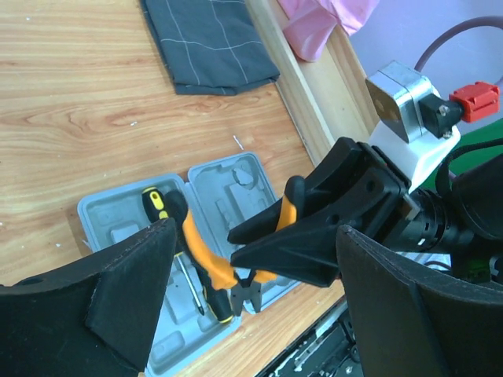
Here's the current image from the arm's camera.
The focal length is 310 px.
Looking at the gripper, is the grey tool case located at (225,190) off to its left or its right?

Left.

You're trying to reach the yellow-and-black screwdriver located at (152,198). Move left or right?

Left.

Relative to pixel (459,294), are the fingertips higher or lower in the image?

Higher.

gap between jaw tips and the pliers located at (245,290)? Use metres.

0.133 m.

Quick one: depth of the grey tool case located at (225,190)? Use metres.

0.428 m.

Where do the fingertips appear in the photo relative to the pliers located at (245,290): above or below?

Above.

